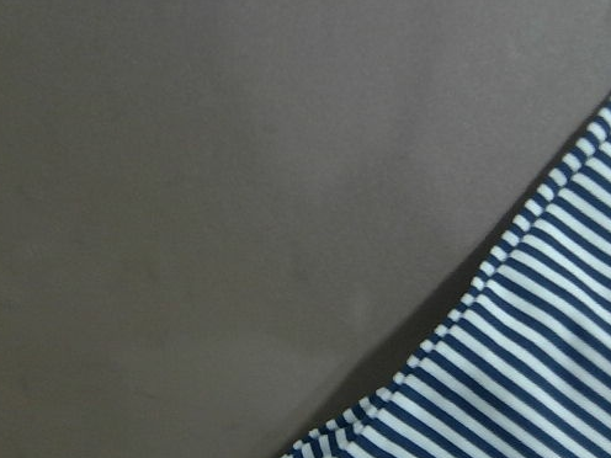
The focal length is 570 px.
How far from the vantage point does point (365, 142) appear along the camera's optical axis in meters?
0.176

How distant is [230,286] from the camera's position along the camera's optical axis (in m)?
0.174

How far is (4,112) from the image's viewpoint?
0.162m

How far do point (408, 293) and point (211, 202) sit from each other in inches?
2.65

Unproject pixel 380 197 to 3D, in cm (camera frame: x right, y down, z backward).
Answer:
(2.3, -1.0, -17.8)

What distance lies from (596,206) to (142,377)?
0.491 feet

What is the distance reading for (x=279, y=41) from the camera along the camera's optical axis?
0.558ft

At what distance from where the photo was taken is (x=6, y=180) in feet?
0.538

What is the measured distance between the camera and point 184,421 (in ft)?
0.577

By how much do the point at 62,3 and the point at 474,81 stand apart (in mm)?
125

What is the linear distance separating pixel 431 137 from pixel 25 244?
127 millimetres

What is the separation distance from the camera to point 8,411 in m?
0.169

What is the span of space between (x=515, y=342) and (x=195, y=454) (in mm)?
103

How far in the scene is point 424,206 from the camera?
0.180 meters

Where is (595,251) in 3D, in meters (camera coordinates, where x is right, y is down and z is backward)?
(0.089, 0.007, -0.181)

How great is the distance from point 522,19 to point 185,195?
0.117m

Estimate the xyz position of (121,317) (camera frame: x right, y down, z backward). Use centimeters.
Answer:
(-5.6, 2.7, -17.1)

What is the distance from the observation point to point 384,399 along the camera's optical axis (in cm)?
17.5
